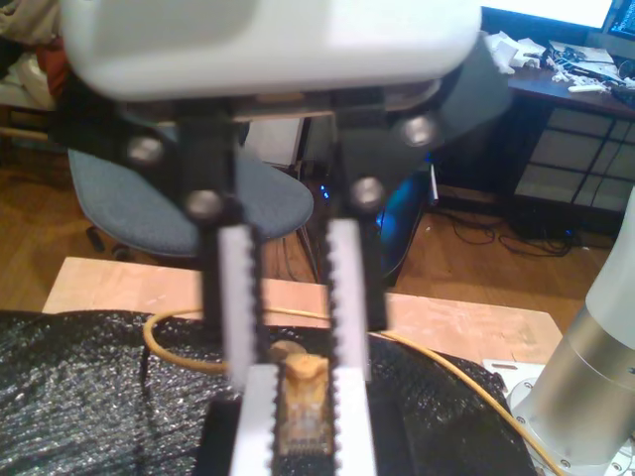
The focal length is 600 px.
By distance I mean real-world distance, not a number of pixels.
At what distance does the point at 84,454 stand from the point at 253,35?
1.182 feet

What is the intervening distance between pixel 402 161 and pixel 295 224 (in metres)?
1.225

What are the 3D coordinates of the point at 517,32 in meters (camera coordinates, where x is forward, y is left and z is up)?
(1.943, -0.633, 0.672)

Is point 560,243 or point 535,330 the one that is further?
point 560,243

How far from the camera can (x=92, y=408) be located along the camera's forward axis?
0.424 m

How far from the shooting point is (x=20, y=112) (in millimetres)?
2134

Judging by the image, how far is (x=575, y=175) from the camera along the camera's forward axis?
8.013 ft

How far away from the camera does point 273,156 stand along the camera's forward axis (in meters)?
2.306

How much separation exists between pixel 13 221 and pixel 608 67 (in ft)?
6.231

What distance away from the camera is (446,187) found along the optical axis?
249.8 centimetres

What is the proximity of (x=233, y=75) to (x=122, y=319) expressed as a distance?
417 millimetres

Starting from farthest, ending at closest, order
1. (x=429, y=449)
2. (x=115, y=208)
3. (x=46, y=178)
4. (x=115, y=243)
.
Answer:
(x=46, y=178) → (x=115, y=243) → (x=115, y=208) → (x=429, y=449)

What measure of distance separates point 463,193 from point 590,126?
0.528m

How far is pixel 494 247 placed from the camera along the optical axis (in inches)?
93.01

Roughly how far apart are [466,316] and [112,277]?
41.7cm

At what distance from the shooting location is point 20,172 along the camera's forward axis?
6.825ft

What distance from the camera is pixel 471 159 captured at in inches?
95.48

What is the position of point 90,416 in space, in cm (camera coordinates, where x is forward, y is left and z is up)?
(41.8, 15.6, -11.9)

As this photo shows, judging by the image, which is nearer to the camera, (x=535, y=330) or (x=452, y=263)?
(x=535, y=330)

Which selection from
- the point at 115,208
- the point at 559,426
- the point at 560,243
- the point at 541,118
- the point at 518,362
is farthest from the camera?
the point at 560,243

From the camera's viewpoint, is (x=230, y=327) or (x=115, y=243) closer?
(x=230, y=327)

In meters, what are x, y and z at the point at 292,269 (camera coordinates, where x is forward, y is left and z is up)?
(1.928, 0.084, -0.083)

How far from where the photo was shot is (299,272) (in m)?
1.926
